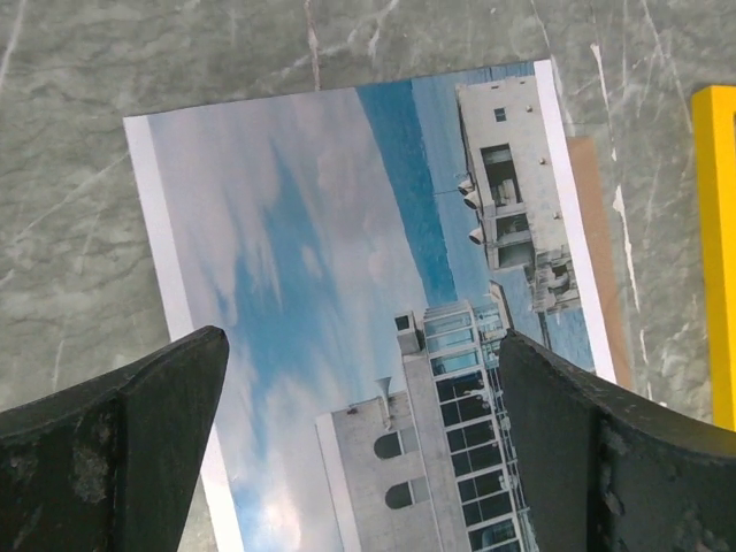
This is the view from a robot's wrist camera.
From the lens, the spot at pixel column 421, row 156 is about 34.7 cm away.
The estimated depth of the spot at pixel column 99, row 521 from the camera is 8.4 cm.
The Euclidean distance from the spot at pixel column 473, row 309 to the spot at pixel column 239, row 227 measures 16.9 cm.
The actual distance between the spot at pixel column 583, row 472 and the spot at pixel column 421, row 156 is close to 28.6 cm.
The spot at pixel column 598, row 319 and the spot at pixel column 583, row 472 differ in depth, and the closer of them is the spot at pixel column 583, row 472.
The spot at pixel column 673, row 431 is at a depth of 7.3 cm.
